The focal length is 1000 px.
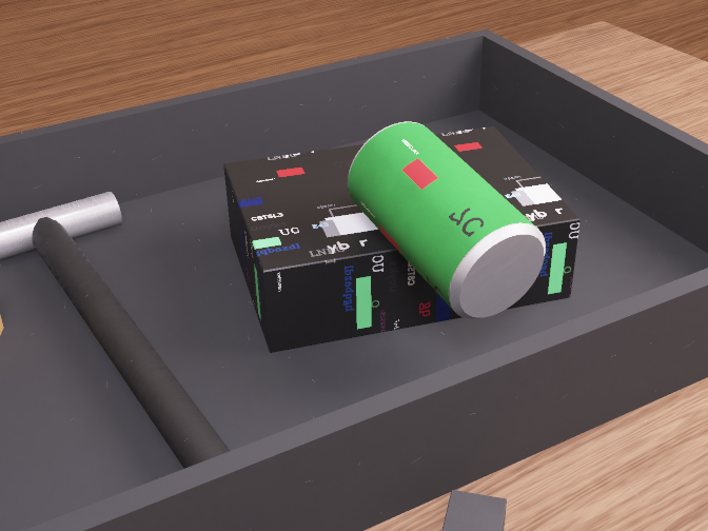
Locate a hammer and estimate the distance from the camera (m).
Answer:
[102,313], 0.626 m

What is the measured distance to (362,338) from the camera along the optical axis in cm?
64.0

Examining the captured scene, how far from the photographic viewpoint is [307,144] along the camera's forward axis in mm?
853

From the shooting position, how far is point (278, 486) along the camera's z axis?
0.463 metres

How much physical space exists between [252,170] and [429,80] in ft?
0.816

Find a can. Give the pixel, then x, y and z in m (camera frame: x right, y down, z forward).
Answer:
[446, 220], at (0.051, -0.025, 0.551)

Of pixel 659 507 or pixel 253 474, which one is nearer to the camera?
pixel 253 474

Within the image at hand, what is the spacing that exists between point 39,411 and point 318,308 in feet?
0.578

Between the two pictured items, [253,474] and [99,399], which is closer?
[253,474]

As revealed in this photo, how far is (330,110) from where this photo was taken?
84.7cm

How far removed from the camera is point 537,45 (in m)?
1.070

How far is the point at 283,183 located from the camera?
684 mm

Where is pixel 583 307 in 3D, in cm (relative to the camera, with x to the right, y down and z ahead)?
(15.4, 2.8, 66.5)

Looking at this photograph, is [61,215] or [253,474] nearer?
[253,474]

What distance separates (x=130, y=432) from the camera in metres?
0.571

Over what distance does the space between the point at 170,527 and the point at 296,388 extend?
0.172 m

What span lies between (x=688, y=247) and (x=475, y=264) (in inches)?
10.24

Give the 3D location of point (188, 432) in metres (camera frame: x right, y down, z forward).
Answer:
(-0.089, 0.089, 0.534)

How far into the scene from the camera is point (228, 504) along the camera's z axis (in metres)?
0.452
